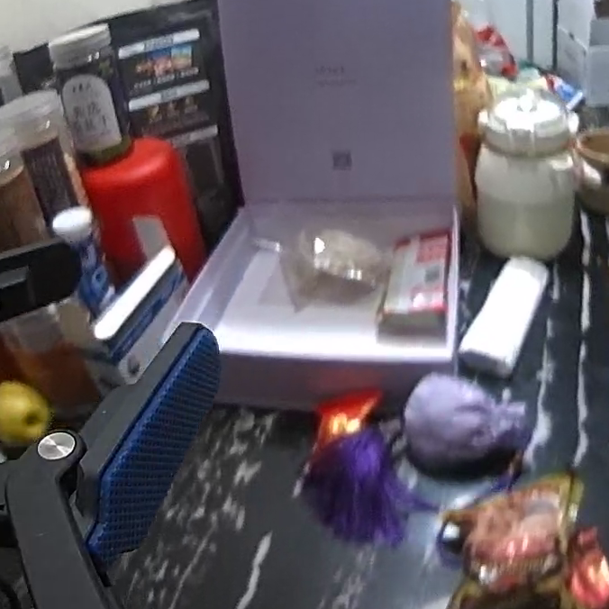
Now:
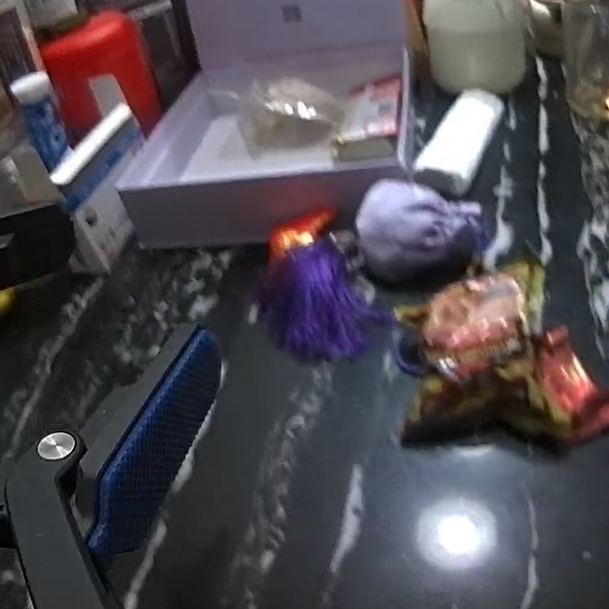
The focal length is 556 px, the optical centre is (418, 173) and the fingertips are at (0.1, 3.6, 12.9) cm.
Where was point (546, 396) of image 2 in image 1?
[574, 601]
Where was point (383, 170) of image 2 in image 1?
[433, 364]
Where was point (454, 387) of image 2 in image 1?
[493, 595]
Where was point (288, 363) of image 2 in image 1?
[333, 542]
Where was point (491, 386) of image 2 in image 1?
[527, 594]
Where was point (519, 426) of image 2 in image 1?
out of view
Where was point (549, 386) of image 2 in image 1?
[577, 588]
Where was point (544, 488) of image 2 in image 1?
out of view
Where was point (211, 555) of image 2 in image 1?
out of view
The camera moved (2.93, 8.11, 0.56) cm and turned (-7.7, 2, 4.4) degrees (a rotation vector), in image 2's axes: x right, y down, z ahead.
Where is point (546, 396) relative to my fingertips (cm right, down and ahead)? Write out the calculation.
Same point in image 1: (574, 601)
Lens distortion: too large to triangulate
Depth ≈ 24.1 cm
Right of the camera ≈ 6.0 cm
Down from the camera ≈ 10.5 cm
Offset = (right, down, depth) − fingertips = (6.0, 10.5, 24.1) − (0.1, 3.6, 12.9) = (5.9, 6.9, 11.2) cm
If I closed now, would that point be between the fingertips? no
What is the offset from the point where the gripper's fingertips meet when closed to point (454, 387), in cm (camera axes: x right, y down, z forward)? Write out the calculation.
Same point in image 1: (493, 595)
Lens distortion: too large to triangulate
Depth ≈ 24.7 cm
Right of the camera ≈ 1.7 cm
Down from the camera ≈ 10.1 cm
Offset = (right, down, depth) − fingertips = (1.7, 10.1, 24.7) − (0.1, 3.6, 12.9) = (1.6, 6.5, 11.8) cm
If I closed now, would that point be between the fingertips? no
